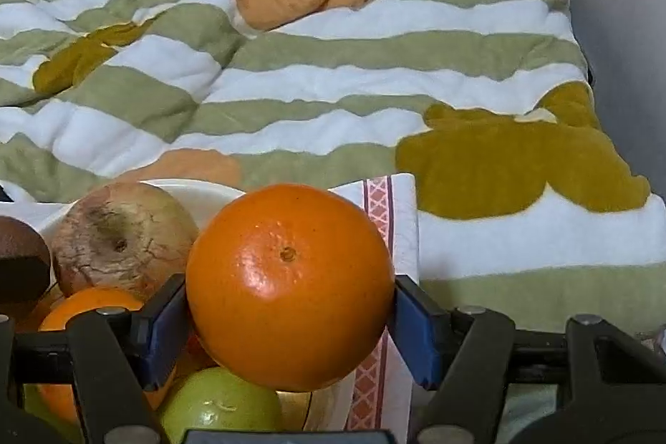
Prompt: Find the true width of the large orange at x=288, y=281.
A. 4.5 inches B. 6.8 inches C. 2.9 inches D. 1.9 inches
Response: D.

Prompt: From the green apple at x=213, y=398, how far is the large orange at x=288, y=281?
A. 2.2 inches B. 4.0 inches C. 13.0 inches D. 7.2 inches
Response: B.

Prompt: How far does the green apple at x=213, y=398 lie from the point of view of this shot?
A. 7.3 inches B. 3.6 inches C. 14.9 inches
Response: A.

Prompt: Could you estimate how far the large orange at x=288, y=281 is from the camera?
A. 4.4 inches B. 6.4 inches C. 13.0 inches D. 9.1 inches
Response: A.

